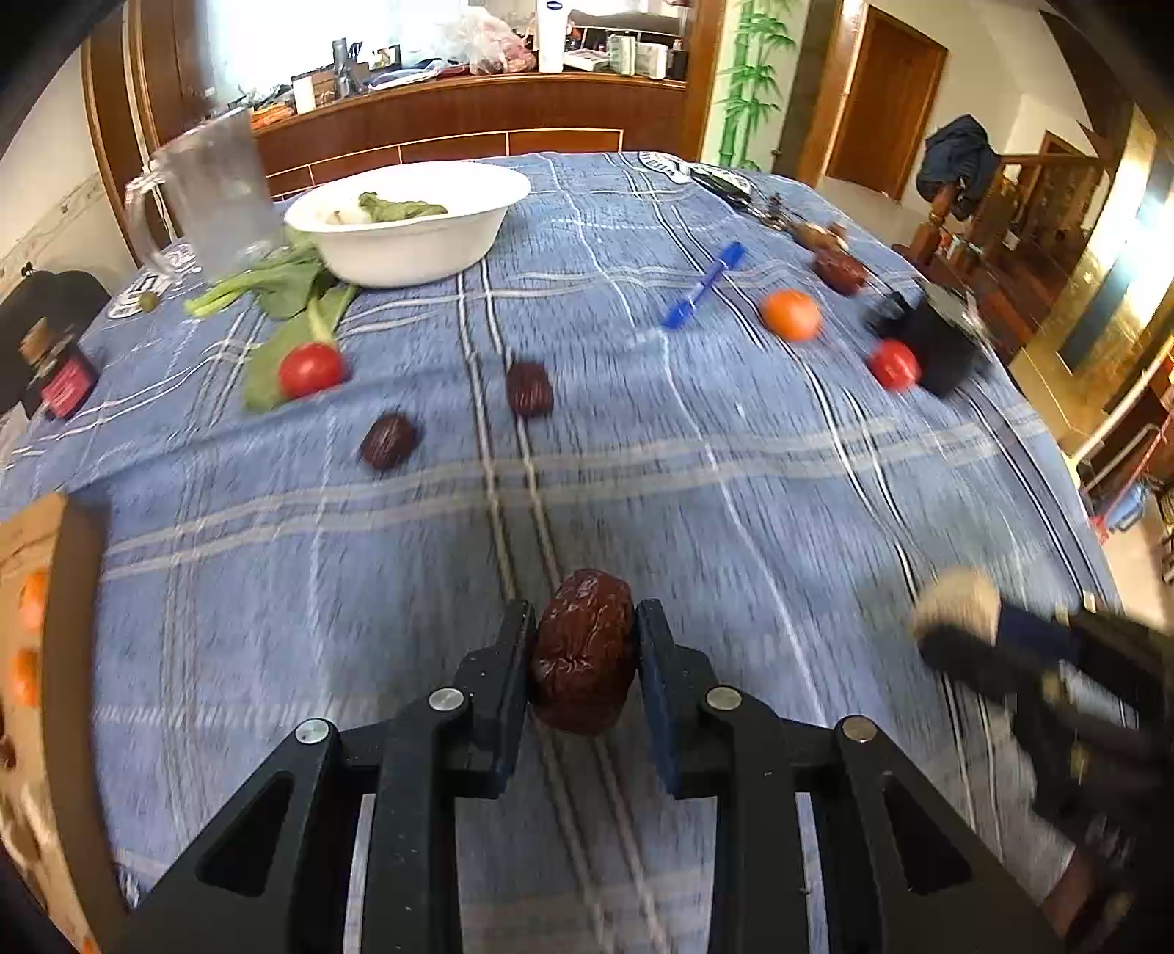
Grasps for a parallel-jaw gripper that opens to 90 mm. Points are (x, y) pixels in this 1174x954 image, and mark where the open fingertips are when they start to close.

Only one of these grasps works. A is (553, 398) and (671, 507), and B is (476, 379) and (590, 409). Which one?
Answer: B

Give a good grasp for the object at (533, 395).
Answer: [[480, 404], [573, 384]]

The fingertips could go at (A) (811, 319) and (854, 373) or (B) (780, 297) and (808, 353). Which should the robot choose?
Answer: B

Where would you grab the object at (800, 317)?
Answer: [[744, 301], [831, 343]]

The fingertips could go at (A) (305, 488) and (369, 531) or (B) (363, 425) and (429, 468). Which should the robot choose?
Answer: B

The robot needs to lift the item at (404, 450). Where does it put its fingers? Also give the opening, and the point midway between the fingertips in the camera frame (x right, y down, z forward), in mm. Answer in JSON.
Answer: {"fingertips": [[362, 430], [423, 470]], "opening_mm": 38, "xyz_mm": [-77, -18, 167]}

